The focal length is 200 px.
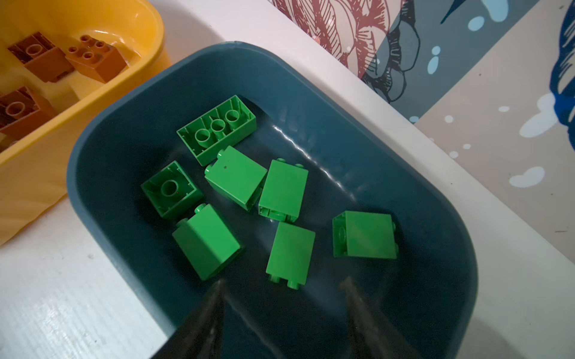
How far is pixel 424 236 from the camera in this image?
0.154 meters

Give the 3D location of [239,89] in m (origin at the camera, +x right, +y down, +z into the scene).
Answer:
(-0.045, -0.077, 0.193)

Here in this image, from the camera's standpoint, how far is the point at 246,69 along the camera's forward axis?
17.5cm

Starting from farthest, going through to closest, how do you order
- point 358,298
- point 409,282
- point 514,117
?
point 514,117 → point 409,282 → point 358,298

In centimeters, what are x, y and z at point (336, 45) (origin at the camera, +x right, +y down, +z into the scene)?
(6.6, -16.3, 26.9)

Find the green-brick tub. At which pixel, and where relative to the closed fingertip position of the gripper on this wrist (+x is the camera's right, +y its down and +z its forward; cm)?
(388, 174), offset (8.0, -5.1, 6.1)

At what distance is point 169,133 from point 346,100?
0.630 feet

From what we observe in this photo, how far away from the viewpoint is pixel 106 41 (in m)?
0.223

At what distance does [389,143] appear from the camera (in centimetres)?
22.8

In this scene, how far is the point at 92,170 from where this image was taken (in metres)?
0.127

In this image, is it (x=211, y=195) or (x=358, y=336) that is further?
(x=211, y=195)

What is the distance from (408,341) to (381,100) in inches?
8.80

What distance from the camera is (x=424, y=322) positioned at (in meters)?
0.128

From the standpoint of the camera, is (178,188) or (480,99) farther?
(480,99)

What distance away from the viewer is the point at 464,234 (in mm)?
130

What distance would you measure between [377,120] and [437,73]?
0.227 feet

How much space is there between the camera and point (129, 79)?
0.144 meters

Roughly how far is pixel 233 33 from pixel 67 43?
175 mm
